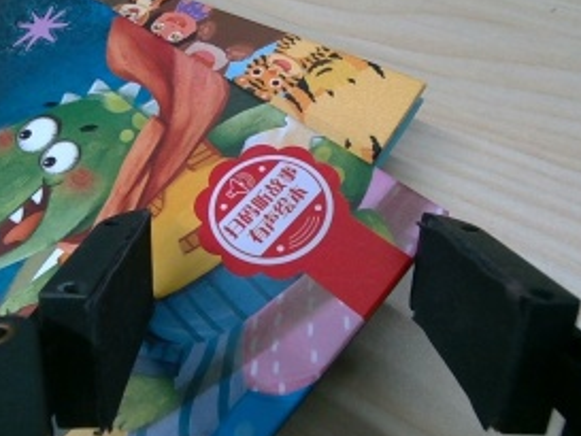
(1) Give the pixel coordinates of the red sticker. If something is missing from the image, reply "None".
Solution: (267, 209)
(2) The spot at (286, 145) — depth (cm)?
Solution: 11.4
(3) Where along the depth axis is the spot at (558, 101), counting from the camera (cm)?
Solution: 17.0
